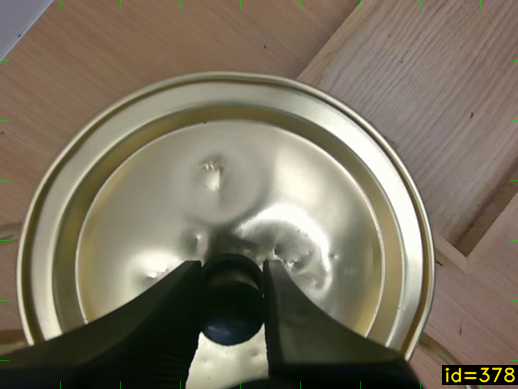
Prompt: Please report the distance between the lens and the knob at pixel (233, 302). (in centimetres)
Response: The knob at pixel (233, 302) sits about 11.3 cm away.

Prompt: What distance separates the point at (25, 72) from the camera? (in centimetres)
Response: 20.3 cm.

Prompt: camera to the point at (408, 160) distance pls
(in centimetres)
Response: Estimated at 21.2 cm.

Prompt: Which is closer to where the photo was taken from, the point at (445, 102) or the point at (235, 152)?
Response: The point at (235, 152), I think.

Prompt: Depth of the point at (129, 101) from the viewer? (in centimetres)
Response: The point at (129, 101) sits about 12.8 cm away.

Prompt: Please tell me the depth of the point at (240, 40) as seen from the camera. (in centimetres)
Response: About 21.1 cm.

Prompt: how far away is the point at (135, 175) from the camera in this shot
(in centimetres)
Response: Somewhere near 13.7 cm.

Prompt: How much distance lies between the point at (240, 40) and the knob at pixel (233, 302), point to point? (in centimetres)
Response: Just about 17.0 cm.

